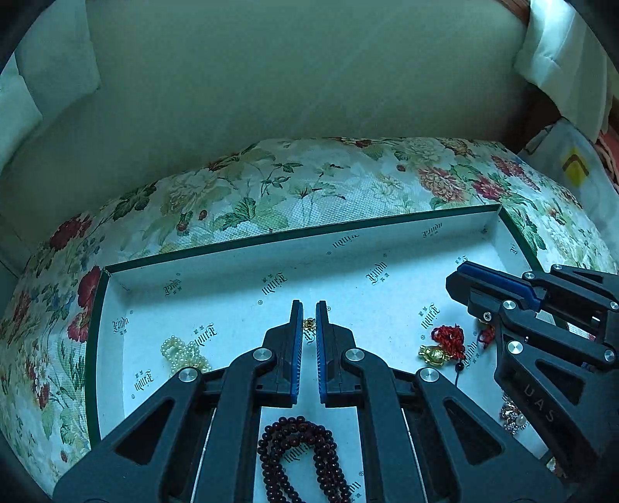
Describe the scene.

A black gripper reaches over a shallow white box with dark green edges, resting on floral fabric. Inside are a dark beaded string, a pale beaded item and some small gold, red and silvery ornaments. A second black gripper reaches in from the right.

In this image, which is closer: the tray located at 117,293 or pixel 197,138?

Pretty sure it's the tray located at 117,293.

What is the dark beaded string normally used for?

Wearing as jewellery or counting prayers

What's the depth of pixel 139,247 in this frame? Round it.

Looks like 20 cm.

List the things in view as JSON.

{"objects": ["shallow white box with dark green edges", "dark beaded string", "pale beaded item", "small gold item", "red and gold ornament", "silvery ornament", "floral fabric", "black gripper jaws", "second black gripper"]}

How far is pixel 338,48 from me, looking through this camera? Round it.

About 25 cm.

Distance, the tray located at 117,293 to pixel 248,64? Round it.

Somewhere around 30 cm.

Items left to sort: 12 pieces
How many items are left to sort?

There are 12 pieces left to sort.

